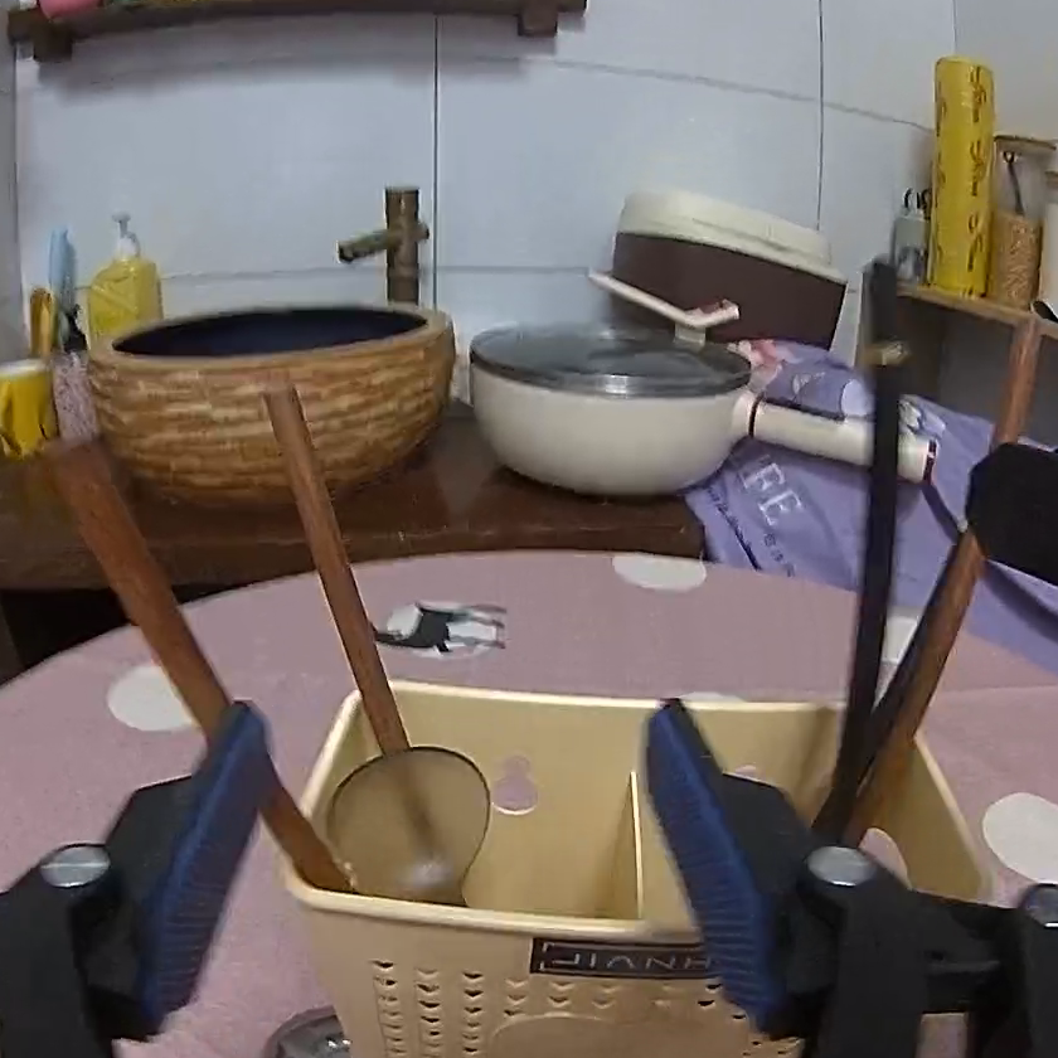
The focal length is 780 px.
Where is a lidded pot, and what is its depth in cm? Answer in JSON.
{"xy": [606, 412], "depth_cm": 65.8}
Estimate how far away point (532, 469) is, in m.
0.723
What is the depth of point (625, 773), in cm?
18.9
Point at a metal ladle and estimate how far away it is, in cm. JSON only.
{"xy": [411, 821], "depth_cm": 17.2}
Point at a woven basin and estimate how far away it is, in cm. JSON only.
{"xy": [272, 406], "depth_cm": 18.1}
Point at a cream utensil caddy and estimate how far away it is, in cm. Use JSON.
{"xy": [581, 1010], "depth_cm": 13.4}
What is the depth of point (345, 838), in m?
0.159
